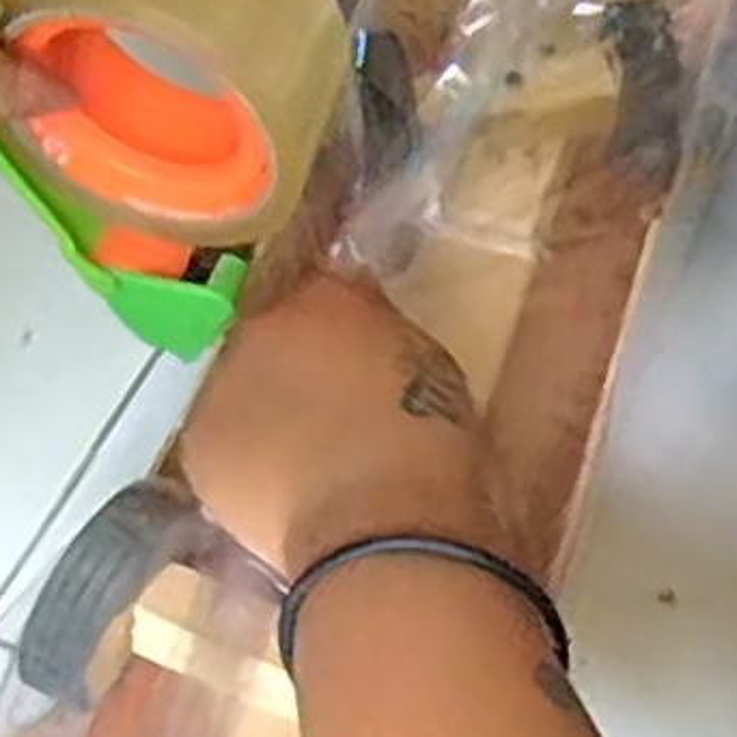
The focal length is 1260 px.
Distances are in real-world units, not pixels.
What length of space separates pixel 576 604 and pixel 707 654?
0.189 feet

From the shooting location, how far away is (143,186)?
1.272 feet

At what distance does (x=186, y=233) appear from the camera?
1.287 feet

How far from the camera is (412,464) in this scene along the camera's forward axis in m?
0.29

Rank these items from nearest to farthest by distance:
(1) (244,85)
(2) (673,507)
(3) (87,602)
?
(3) (87,602), (1) (244,85), (2) (673,507)

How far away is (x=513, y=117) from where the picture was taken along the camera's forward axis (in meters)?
0.46

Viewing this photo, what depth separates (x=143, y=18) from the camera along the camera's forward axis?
0.37 meters

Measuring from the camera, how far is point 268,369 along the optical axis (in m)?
0.34

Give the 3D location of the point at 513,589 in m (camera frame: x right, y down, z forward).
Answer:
(0.031, 0.048, 0.268)

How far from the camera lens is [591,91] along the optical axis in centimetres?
45.4

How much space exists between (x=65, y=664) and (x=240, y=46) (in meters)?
0.18

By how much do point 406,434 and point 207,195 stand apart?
120mm

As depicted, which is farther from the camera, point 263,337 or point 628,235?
point 628,235

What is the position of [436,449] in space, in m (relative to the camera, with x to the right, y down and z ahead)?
(0.016, 0.020, 0.303)

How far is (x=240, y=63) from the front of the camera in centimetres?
37.6

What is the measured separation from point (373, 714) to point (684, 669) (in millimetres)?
293

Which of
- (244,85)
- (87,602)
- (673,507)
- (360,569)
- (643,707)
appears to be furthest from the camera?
(673,507)

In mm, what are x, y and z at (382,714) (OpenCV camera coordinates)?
(3, 68, 243)

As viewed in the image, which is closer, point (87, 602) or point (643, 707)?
point (87, 602)

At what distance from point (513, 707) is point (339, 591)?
0.05m

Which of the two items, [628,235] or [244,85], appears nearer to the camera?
[244,85]

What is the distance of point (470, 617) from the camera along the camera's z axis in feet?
0.84

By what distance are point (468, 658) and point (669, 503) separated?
12.60 inches
